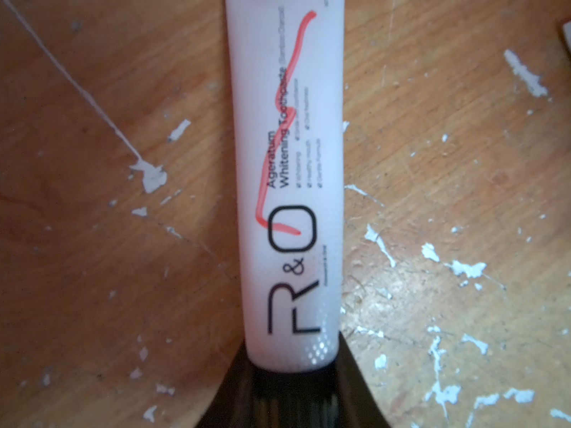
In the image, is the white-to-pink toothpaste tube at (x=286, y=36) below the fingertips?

No.

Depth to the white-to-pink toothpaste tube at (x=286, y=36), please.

7.7 centimeters.

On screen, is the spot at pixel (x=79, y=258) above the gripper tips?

Yes.

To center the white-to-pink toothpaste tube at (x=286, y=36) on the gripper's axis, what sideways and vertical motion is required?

0.2 centimeters left and 10.0 centimeters up.

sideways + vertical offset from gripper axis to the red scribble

0.2 centimeters left and 7.6 centimeters up.

